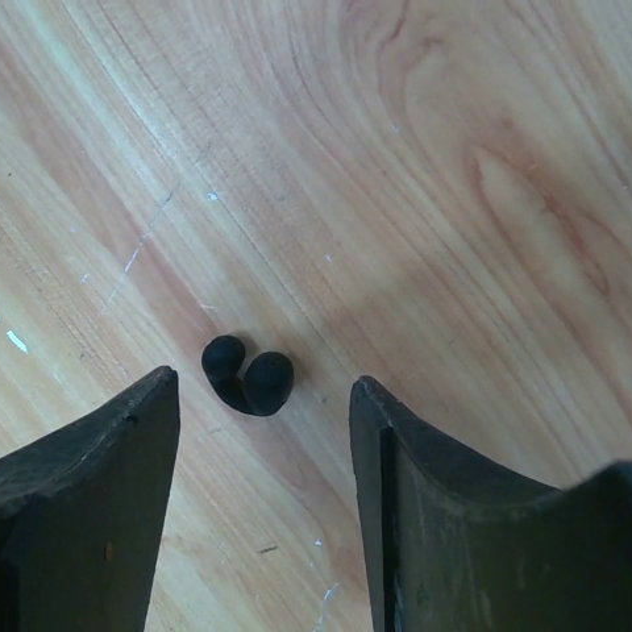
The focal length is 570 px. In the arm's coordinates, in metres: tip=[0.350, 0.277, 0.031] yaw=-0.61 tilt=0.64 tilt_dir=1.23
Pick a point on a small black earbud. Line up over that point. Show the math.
Small black earbud: pixel (248, 377)
Where the gripper would land: (265, 376)
Error right in the image ≈ -0.005 m
Error up in the image ≈ -0.001 m
Image right, in the arm's axes = (cos(yaw), sin(yaw)) = (cos(-0.61), sin(-0.61)) = (0.820, -0.573)
Image up, in the arm's axes = (-sin(yaw), cos(yaw)) = (0.573, 0.820)
Move = error right × image right + error up × image up = -0.005 × (0.820, -0.573) + (-0.001) × (0.573, 0.820) = (-0.005, 0.002) m
Goal = tip + move = (0.350, 0.277) + (-0.005, 0.002) = (0.345, 0.279) m
Distance to move = √((-0.005)² + 0.002²) = 0.005 m
Lined up already (within 0.02 m)? 0.005 < 0.02, so yes
